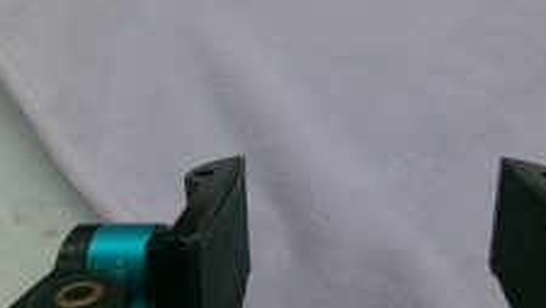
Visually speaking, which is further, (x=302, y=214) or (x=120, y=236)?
(x=302, y=214)

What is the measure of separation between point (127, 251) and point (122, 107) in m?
0.15

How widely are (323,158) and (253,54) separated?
0.214ft

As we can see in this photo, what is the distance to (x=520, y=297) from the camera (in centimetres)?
8.9

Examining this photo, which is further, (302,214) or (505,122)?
(505,122)

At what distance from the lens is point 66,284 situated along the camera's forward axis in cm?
7.1

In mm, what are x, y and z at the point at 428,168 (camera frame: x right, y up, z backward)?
(61, -6, -203)

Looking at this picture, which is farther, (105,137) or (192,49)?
(192,49)

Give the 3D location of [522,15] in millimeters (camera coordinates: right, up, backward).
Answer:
(128, 71, -260)

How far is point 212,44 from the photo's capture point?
24.6cm

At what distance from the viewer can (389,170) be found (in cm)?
20.3

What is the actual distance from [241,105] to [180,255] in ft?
0.51

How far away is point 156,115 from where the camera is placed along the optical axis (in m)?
0.22

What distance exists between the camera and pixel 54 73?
0.23m

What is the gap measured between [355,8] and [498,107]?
87mm

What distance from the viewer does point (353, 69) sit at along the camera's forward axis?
0.24 m

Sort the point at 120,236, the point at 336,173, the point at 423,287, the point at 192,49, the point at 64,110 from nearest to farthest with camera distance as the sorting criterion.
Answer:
1. the point at 120,236
2. the point at 423,287
3. the point at 336,173
4. the point at 64,110
5. the point at 192,49

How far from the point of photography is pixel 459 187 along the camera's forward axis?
0.20 meters

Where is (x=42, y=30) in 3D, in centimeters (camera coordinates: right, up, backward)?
(-10.4, 5.6, -25.2)

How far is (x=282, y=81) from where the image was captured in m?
0.23

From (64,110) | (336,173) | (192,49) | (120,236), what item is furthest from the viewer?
(192,49)

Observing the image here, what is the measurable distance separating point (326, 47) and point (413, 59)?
41 mm

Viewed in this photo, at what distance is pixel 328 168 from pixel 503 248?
0.355 ft
